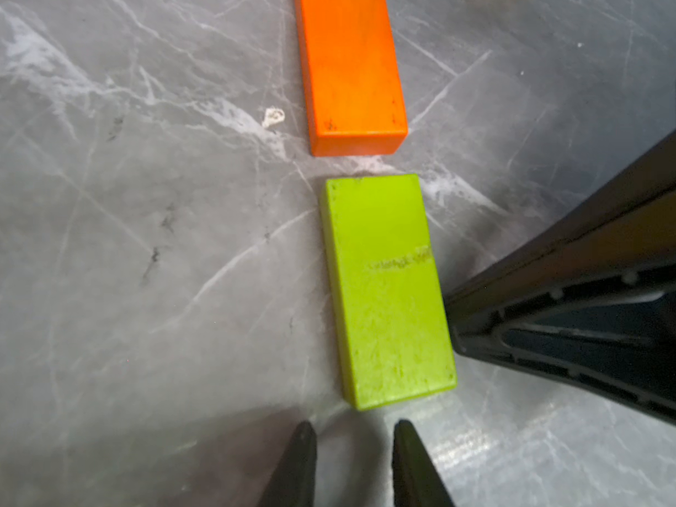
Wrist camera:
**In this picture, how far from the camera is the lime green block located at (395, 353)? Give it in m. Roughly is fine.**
0.10 meters

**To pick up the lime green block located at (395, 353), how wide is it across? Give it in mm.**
30 millimeters

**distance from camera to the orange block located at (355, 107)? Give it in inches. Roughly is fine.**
4 inches

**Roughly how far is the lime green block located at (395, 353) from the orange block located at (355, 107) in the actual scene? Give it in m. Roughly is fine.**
0.07 meters

